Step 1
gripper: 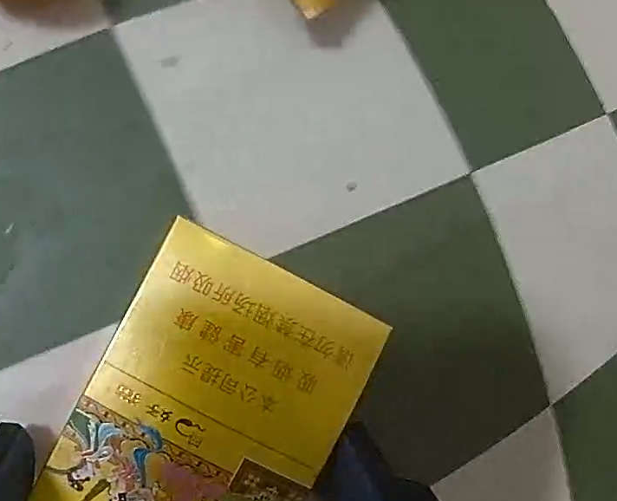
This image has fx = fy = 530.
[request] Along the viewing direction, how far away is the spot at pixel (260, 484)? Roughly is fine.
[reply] 104 mm
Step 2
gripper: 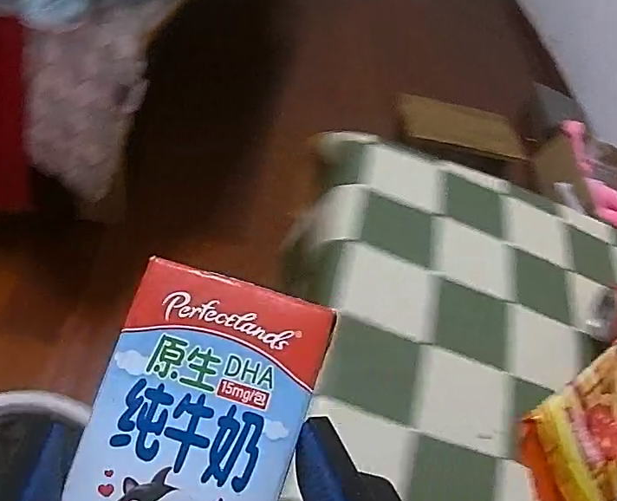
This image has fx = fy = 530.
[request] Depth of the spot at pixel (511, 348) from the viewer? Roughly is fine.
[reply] 425 mm
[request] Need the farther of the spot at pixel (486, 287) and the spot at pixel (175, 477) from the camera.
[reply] the spot at pixel (486, 287)
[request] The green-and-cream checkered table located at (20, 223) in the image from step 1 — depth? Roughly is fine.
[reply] 114 mm
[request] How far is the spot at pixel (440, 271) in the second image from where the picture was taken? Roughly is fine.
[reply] 456 mm
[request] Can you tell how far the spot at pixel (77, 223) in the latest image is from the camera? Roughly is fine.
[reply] 922 mm
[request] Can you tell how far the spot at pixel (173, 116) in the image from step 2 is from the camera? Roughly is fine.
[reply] 1177 mm
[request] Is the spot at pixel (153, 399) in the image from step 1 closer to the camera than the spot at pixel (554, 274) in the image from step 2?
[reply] yes
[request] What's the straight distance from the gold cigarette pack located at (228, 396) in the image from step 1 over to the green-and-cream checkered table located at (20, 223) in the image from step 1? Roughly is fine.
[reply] 65 mm
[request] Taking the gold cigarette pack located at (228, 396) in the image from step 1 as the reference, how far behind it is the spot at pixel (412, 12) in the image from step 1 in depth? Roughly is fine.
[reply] 51 mm
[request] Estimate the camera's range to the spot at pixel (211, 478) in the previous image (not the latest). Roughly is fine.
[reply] 102 mm
